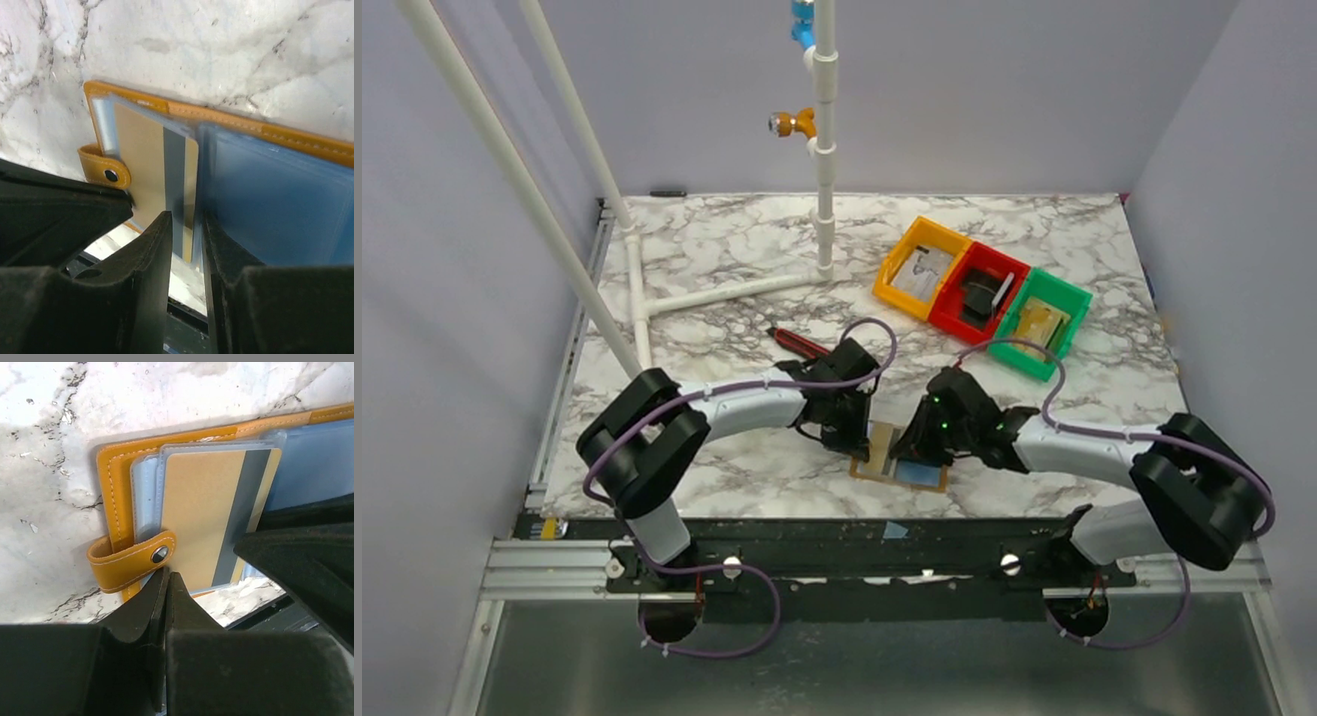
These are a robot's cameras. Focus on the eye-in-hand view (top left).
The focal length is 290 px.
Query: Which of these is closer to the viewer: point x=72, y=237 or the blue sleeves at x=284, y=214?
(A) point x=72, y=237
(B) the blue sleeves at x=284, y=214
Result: B
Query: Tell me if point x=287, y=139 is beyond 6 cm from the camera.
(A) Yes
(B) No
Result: A
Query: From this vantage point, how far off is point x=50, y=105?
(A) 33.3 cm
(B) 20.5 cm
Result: B
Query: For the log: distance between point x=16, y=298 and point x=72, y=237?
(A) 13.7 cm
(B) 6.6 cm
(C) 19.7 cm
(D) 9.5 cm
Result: A
